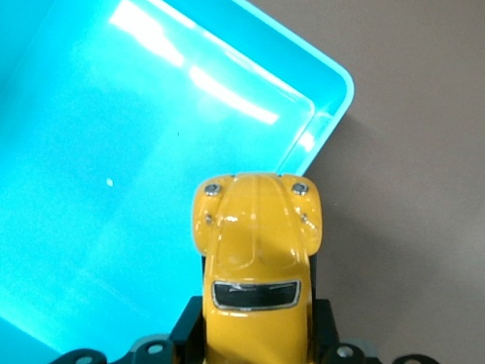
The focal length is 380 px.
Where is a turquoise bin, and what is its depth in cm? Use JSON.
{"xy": [125, 80], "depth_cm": 30.3}
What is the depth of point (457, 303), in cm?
32.9
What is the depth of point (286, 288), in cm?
13.3
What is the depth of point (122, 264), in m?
0.319
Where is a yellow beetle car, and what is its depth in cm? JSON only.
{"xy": [257, 223], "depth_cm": 13.7}
